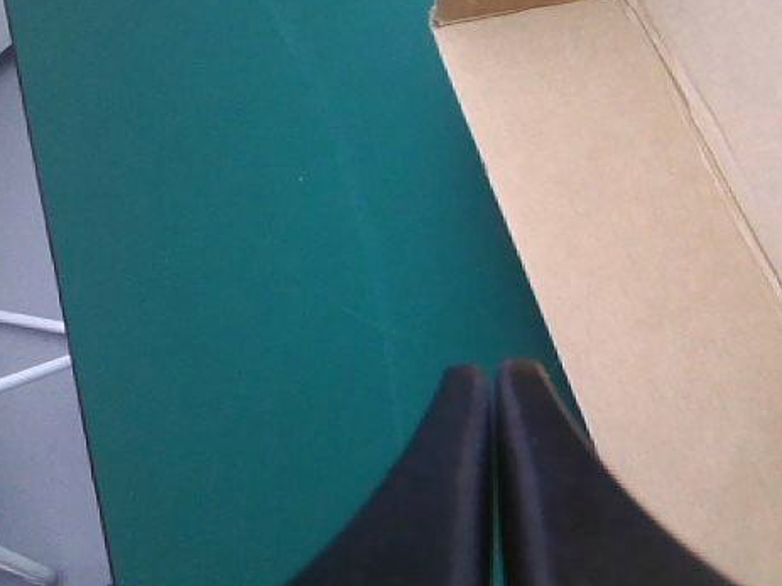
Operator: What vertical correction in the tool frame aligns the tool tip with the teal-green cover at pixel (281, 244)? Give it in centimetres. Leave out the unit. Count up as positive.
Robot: -10.7
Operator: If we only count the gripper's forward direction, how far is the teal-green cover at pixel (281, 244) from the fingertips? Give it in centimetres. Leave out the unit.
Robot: 31.4
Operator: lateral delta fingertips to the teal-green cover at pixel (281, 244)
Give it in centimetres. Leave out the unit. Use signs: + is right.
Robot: -10.8
